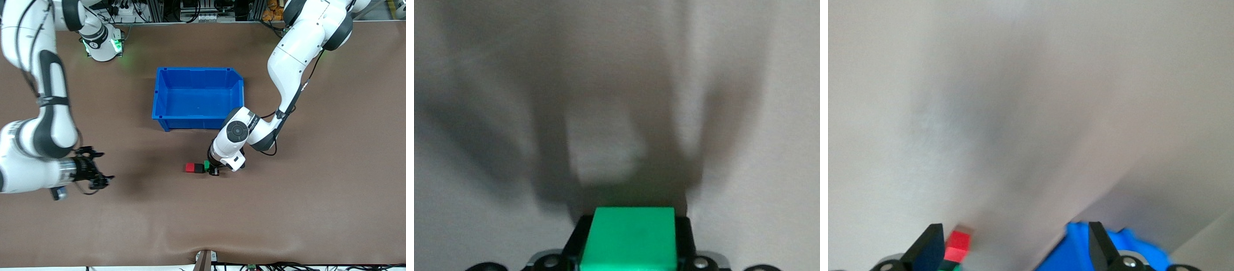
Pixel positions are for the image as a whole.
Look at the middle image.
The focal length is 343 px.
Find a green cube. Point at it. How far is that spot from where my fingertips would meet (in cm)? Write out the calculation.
Where the fingertips would meet: at (635, 251), depth ≈ 16.4 cm
Green cube: at (632, 237), depth ≈ 13.0 cm
Ahead = object depth - fingertip depth = 13.0 - 16.4 = -3.4 cm
Right of the fingertips ≈ 0.1 cm
Down from the fingertips ≈ -1.8 cm
Distance = sqrt(ahead^2 + right^2 + down^2) = sqrt((-3.4)^2 + 0.1^2 + (-1.8)^2) = 3.8 cm
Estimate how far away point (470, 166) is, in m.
0.14
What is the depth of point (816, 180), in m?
0.15
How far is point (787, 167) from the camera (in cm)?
15.1
